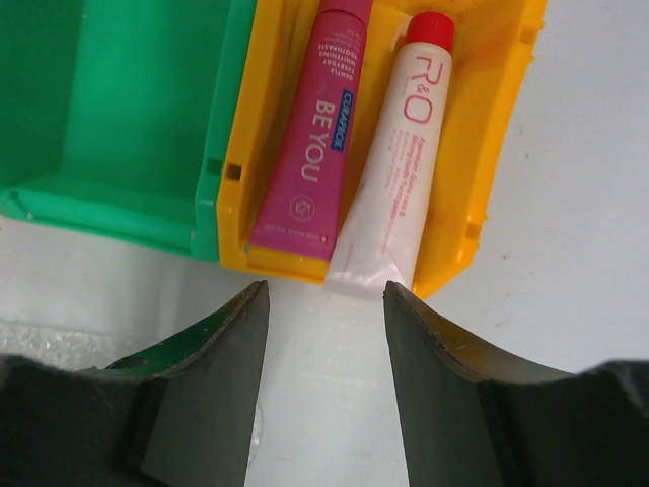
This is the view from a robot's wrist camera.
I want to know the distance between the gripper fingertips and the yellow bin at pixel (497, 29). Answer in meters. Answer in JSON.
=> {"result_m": 0.148}
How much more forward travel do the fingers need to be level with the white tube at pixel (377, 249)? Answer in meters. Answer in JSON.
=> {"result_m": 0.050}
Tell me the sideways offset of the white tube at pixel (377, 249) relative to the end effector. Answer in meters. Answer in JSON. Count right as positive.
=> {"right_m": 0.027}
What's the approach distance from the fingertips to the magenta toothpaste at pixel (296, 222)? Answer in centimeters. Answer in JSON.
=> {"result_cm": 6.1}
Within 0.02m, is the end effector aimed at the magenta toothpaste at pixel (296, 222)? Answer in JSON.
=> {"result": false}
